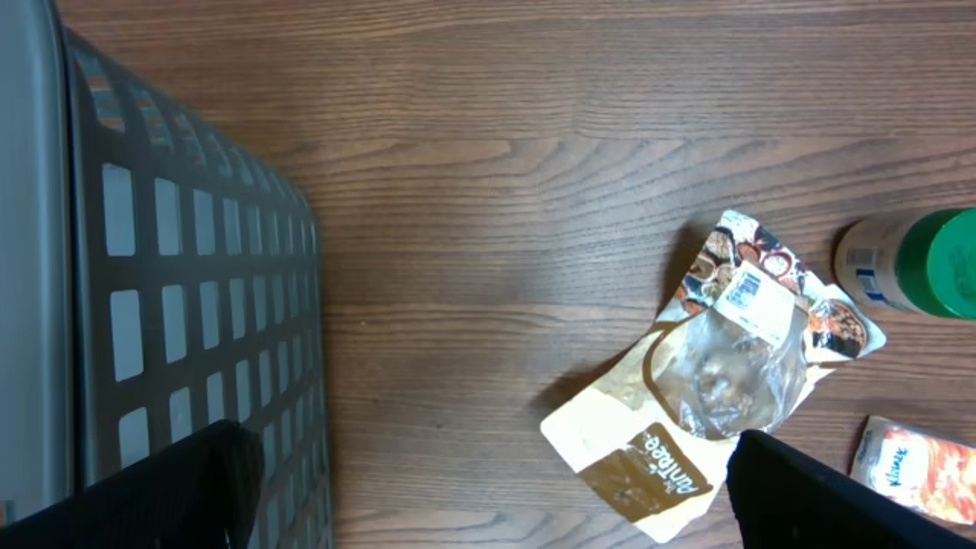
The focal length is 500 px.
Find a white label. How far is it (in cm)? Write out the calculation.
Pixel: (754, 304)
Edge pixels: (729, 284), (789, 322)
Size in pixels = √((789 - 729)² + (322 - 284)²) = 71 px
Actual size ≈ 4.8 cm
Depth = focal length · actual size / size in pixels = 500 · 4.8 / 71 = 33.8 cm
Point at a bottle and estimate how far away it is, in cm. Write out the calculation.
Pixel: (906, 250)
Edge pixels: (905, 212), (905, 310)
Size in pixels = 310 - 212 = 98 px
Actual size ≈ 6.3 cm
Depth = focal length · actual size / size in pixels = 500 · 6.3 / 98 = 32.1 cm
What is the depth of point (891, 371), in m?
0.365
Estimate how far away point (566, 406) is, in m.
0.331
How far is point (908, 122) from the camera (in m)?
0.356
